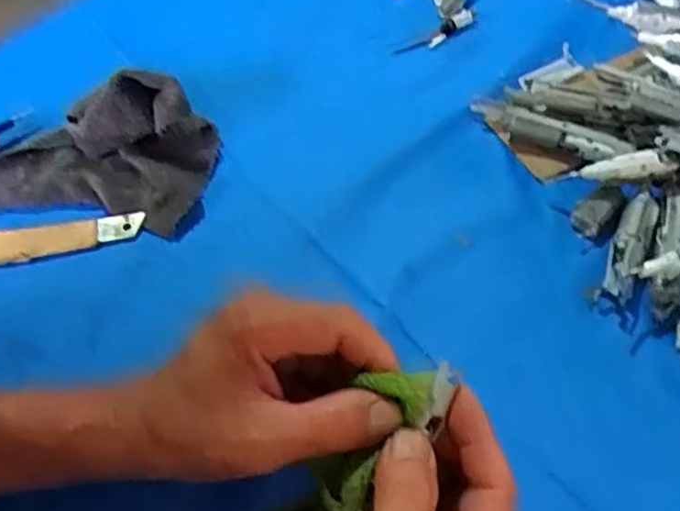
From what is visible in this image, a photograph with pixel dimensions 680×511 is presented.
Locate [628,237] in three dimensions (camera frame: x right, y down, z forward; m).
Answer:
(0.176, -0.011, 0.438)

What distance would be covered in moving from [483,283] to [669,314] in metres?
0.11

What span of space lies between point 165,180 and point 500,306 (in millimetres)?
232

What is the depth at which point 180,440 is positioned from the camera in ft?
1.03

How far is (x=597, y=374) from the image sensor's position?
417 millimetres

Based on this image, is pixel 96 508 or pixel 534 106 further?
pixel 534 106

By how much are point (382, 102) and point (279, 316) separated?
0.30 meters

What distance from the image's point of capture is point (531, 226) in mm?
462

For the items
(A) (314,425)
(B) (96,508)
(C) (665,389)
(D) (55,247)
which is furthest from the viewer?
(D) (55,247)

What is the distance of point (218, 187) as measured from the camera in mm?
495

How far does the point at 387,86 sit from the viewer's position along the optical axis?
1.864 ft

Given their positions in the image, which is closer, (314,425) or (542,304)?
(314,425)

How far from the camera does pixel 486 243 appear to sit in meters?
0.46

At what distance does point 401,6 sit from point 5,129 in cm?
32.3

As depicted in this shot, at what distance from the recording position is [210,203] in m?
0.48

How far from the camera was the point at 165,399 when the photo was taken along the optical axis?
32.4 cm

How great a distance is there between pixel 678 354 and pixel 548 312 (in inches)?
2.96

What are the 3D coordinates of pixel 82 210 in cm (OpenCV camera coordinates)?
(-16.9, -3.0, 46.7)

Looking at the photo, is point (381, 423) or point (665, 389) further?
point (665, 389)

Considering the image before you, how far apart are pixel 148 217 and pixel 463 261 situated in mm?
206

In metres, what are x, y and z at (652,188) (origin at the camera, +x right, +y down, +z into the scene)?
(0.203, -0.043, 0.465)

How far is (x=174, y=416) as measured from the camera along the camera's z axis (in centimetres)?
31.8

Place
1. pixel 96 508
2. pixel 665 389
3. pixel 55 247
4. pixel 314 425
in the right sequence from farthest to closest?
pixel 55 247
pixel 665 389
pixel 96 508
pixel 314 425
